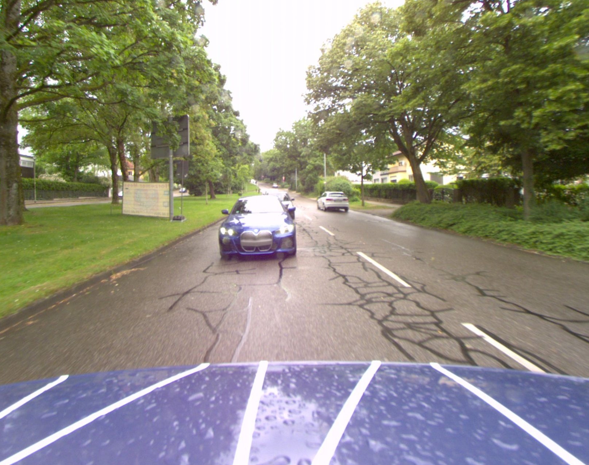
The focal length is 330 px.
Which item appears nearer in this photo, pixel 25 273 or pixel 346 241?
pixel 25 273

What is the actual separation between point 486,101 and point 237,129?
1232 inches

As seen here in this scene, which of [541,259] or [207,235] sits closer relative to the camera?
[541,259]

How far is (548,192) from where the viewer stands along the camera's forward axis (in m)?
17.5

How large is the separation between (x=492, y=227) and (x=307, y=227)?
6.73 m

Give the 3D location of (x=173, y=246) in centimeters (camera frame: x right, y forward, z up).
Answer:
(-384, 1023, -43)

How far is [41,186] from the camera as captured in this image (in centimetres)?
3649

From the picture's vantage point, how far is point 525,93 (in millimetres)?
9500

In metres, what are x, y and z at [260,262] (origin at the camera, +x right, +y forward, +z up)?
(-0.84, 7.89, -0.69)

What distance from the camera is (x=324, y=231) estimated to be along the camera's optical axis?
43.4 feet

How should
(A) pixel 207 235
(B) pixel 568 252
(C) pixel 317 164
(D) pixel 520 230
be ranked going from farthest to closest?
(C) pixel 317 164, (A) pixel 207 235, (D) pixel 520 230, (B) pixel 568 252

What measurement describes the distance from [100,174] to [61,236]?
6386cm

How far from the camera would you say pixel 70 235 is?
1022cm

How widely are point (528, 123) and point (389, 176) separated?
175ft

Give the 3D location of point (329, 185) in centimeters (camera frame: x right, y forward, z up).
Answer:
(379, 3782, 543)

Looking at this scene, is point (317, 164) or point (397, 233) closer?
point (397, 233)

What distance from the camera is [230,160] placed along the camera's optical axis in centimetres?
3917

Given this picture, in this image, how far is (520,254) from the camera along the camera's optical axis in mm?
9653

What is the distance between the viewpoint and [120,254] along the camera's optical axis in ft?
28.1

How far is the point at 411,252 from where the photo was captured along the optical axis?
9133 mm

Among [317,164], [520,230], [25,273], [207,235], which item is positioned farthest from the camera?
[317,164]

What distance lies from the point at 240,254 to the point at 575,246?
307 inches

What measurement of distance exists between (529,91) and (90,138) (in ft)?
80.7
